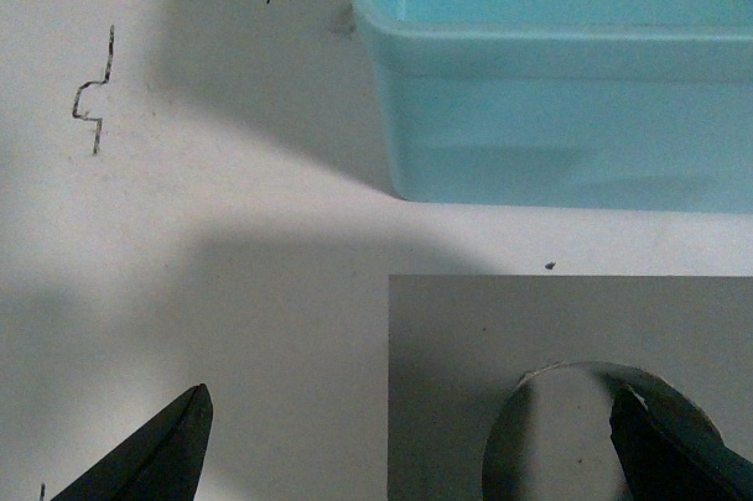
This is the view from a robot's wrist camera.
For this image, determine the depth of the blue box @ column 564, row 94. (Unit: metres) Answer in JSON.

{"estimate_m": 0.124}

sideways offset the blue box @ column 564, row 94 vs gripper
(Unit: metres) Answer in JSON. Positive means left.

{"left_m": -0.044}

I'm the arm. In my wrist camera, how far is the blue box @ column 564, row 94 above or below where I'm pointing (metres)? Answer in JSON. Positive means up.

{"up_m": 0.049}

